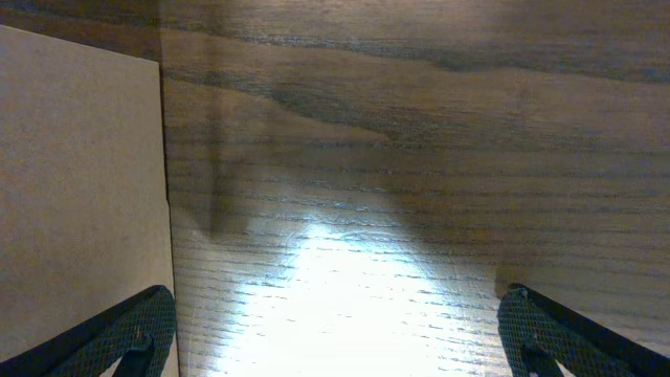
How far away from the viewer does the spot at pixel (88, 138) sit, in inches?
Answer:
3.2
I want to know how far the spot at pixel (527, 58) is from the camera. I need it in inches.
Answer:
3.5
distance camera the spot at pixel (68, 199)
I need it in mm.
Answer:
76
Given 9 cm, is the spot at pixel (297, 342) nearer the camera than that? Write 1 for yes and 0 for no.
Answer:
0
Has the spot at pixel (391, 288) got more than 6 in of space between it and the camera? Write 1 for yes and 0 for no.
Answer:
0
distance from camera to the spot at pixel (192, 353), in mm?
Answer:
125
